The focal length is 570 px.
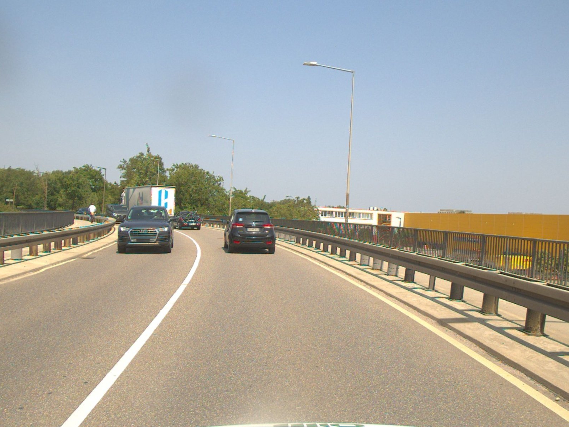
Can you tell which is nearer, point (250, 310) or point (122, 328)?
point (122, 328)

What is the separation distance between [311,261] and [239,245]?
3284 millimetres

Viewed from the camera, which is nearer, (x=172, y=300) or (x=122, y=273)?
(x=172, y=300)

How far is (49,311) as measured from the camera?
8916 millimetres

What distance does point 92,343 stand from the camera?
22.1 ft

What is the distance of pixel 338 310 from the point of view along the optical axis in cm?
908

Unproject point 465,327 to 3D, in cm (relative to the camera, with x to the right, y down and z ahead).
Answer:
(237, 142, 753)

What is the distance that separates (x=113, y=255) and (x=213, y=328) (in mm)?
13343

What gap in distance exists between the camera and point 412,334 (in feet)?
24.0

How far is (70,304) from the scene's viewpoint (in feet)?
31.3

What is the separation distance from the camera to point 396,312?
8952 mm

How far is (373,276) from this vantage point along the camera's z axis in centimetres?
1364

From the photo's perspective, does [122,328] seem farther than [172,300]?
No

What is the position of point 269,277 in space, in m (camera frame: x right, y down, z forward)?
(-0.36, 1.44, 13.60)

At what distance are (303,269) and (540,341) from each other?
962 cm

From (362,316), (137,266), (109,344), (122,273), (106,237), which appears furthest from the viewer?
(106,237)

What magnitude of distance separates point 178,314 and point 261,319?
1346mm

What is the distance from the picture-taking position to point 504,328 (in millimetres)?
7362

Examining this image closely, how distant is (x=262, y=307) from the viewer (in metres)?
9.38

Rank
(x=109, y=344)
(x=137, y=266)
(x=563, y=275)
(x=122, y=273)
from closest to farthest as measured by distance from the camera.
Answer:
1. (x=109, y=344)
2. (x=563, y=275)
3. (x=122, y=273)
4. (x=137, y=266)

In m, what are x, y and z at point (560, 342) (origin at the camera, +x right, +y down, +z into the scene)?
(3.17, 1.42, 6.60)

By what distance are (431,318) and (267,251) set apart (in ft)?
48.5

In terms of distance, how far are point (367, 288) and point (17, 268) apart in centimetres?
864
